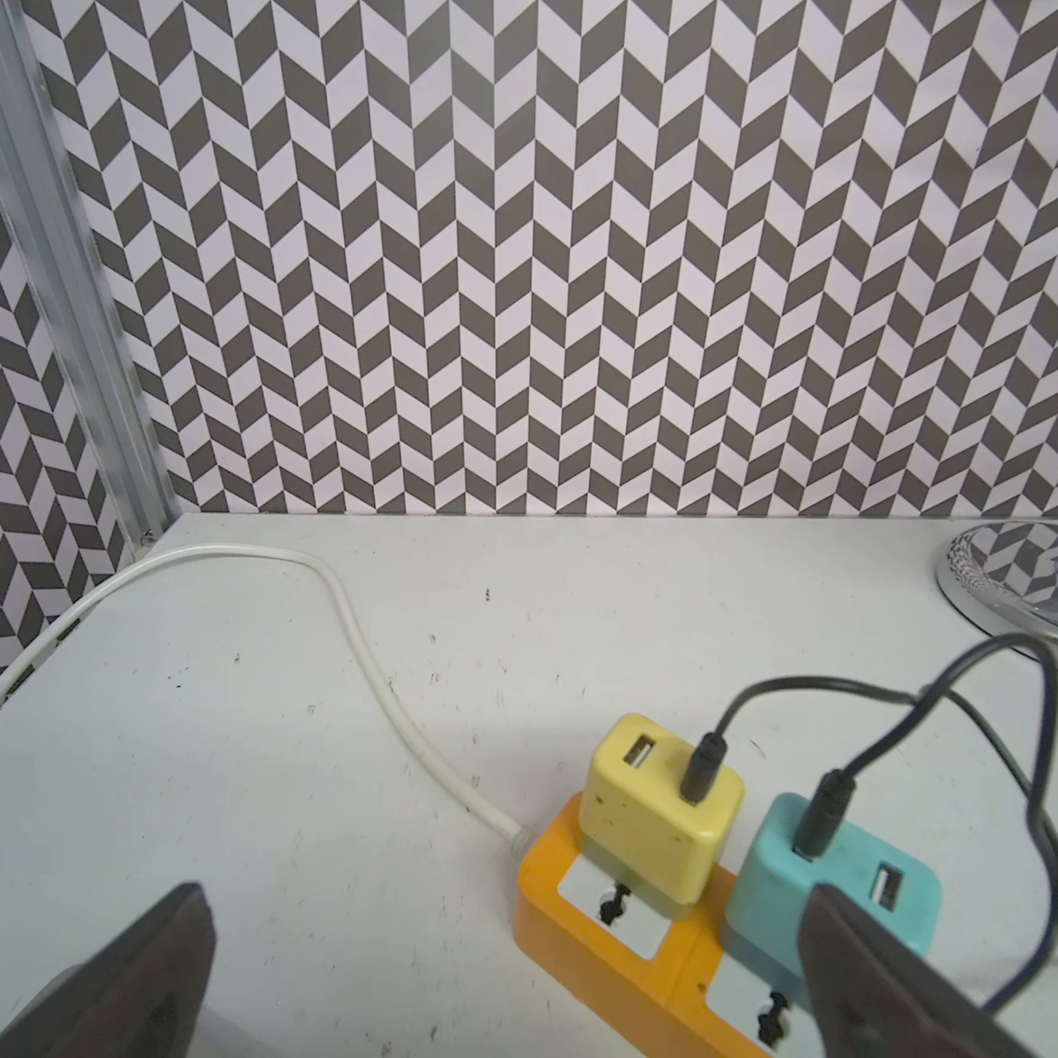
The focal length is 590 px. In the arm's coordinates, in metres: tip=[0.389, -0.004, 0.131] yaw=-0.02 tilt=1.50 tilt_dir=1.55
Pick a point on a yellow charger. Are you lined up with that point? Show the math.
Yellow charger: at (660, 816)
Spot straight below the gripper: below the picture
Error right in the picture ≈ 0.055 m
Error up in the picture ≈ 0.054 m
Picture right, in the arm's axes = (cos(yaw), sin(yaw)) = (cos(-0.02), sin(-0.02)) = (1.000, -0.020)
Picture up, in the arm's axes = (-sin(yaw), cos(yaw)) = (0.020, 1.000)
Move = error right × picture right + error up × picture up = 0.055 × (1.000, -0.020) + 0.054 × (0.020, 1.000) = (0.056, 0.053) m
Target = tip + move = (0.389, -0.004) + (0.056, 0.053) = (0.445, 0.049) m
Length of the move = √(0.056² + 0.053²) = 0.077 m
Lined up (within 0.02 m)? 0.077 ≥ 0.02, so no
